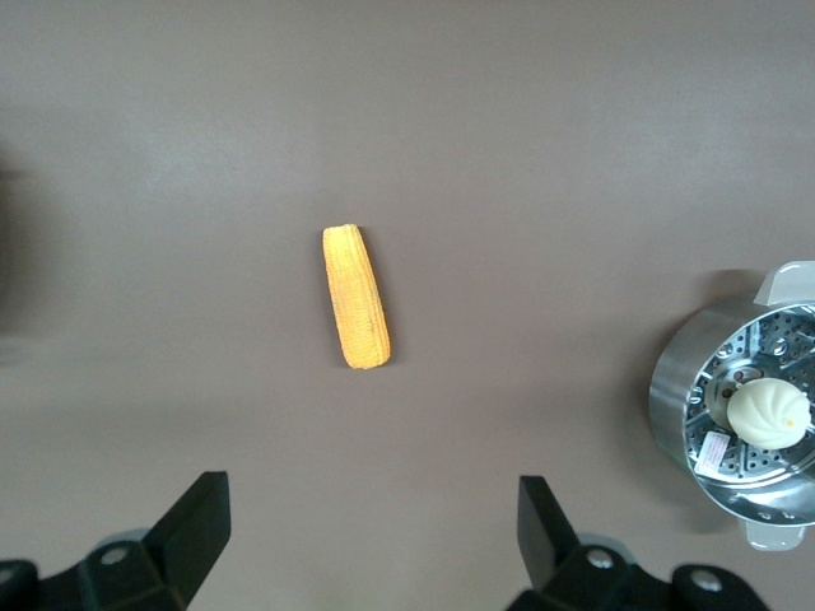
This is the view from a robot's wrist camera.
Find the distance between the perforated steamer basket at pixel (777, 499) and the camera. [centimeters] 56.9 centimeters or so.
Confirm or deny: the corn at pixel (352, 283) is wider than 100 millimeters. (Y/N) N
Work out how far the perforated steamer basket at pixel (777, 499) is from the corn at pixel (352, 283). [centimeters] Around 55.1 centimeters.
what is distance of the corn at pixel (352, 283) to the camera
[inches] It's roughly 19.7 inches from the lens.
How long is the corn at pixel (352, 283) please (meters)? close to 0.150 meters
